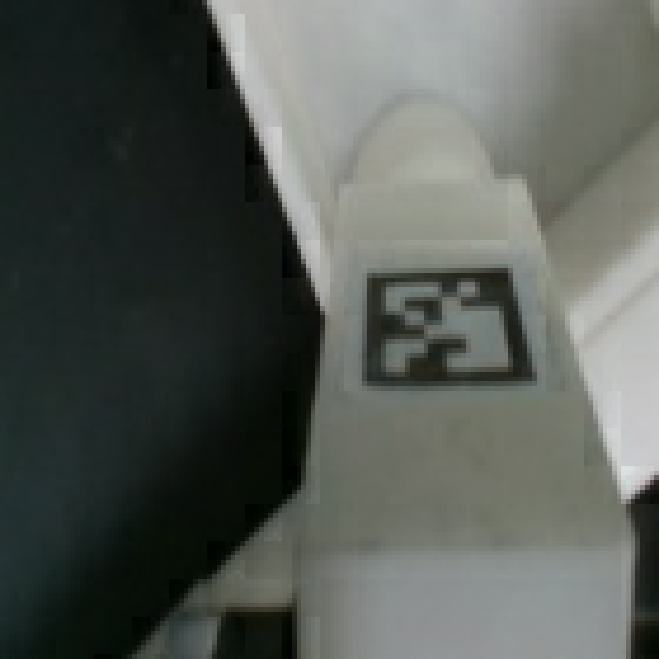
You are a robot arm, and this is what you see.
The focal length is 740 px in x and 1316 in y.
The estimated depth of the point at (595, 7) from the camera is 6 inches.
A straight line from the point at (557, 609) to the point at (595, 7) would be 4 inches long.
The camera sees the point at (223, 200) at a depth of 6 inches.
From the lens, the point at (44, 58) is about 6 inches away.
